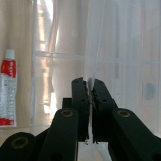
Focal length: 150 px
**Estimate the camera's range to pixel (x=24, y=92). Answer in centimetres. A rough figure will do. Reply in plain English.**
It's roughly 26 centimeters from the lens.

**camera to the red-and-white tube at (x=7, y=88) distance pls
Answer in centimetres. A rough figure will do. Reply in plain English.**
It's about 24 centimeters away.

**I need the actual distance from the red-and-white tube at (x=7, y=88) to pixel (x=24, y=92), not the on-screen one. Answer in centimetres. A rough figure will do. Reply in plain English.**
That's roughly 3 centimeters.

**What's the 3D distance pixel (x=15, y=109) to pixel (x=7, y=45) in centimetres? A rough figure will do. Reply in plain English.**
About 11 centimeters, straight-line.

